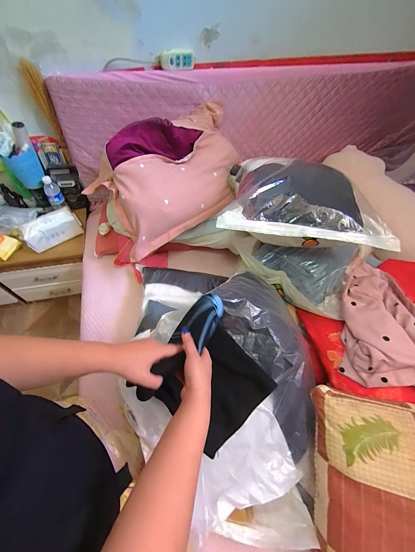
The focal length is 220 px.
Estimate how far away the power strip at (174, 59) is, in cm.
80.1
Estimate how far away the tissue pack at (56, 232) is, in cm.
100.4
